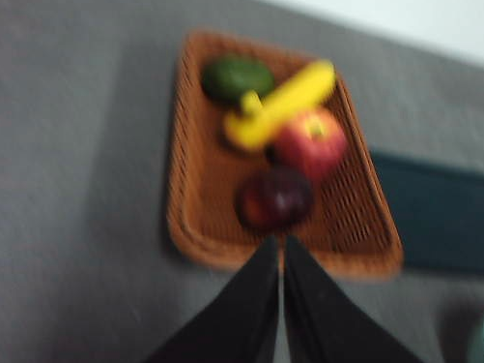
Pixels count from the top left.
Query: Is a rightward sweep from the image centre the one that risks meeting the wicker basket @ (x=350, y=234)?
Result: yes
Query: Turn the picture upside down. Is the red apple @ (x=311, y=142) now to the left or right of the green avocado @ (x=232, y=75)?
Result: left
Query: Which way, left or right in the camera view, would the red apple @ (x=311, y=142) need to slide to close the horizontal gap with the green avocado @ (x=232, y=75)?
Result: left
